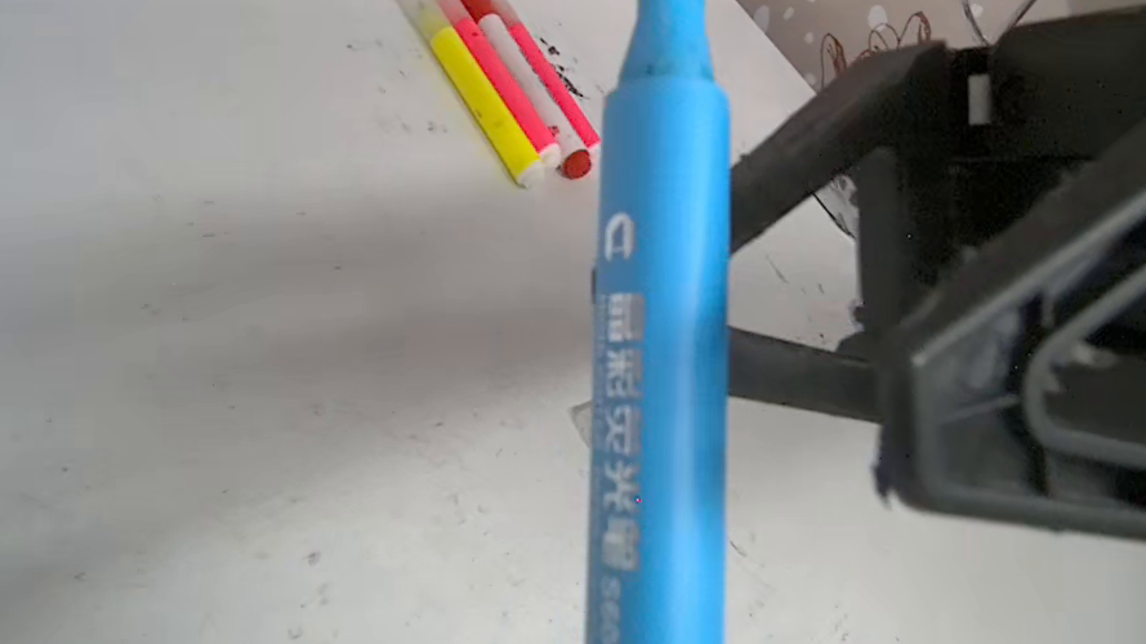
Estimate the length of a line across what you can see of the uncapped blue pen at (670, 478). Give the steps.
True size ≈ 1.4 cm
Opposite edges: (590, 477), (725, 480)
Apparent size = √((725 − 590)² + (480 − 477)²) = 135 px
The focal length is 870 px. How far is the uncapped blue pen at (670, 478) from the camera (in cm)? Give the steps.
Distance = focal length × true size ÷ apparent size = 870 × 1.4 ÷ 135 = 9.0 cm
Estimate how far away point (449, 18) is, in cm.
46.4
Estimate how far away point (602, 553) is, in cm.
9.0
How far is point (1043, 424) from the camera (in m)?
0.082
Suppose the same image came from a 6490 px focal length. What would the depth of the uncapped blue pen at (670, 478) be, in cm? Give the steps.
Distance = focal length × true size ÷ apparent size = 6490 × 1.4 ÷ 135 = 67.3 cm
